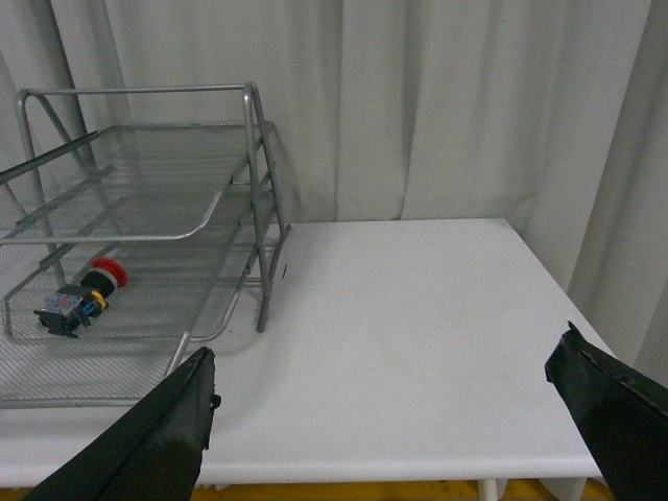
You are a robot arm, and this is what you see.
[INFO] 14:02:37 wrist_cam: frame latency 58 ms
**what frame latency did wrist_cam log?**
It logged 58 ms.

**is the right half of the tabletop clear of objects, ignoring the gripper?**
Yes, nothing is sitting on that part of the table.

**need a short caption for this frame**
A silver mesh rack holding a small multicolored item stands on a white table in front of pale curtains.

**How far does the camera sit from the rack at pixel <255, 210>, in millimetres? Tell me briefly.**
I'd say 485 mm.

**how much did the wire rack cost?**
Can't tell the rack's price from a photo.

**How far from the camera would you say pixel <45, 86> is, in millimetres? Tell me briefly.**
Close to 601 mm.

